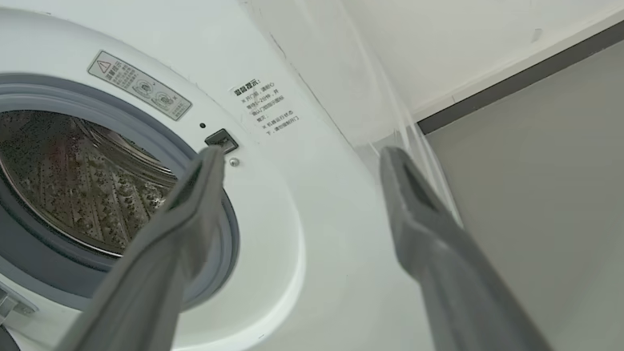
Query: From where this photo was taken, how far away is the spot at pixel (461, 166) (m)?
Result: About 0.867m
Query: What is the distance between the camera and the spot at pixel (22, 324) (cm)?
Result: About 53.6cm
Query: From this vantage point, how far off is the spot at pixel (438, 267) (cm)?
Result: About 8.1cm
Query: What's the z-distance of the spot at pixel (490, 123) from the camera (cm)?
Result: About 90.6cm
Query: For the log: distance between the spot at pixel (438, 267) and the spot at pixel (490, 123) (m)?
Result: About 0.920m
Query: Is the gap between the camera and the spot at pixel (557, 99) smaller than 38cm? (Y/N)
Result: N
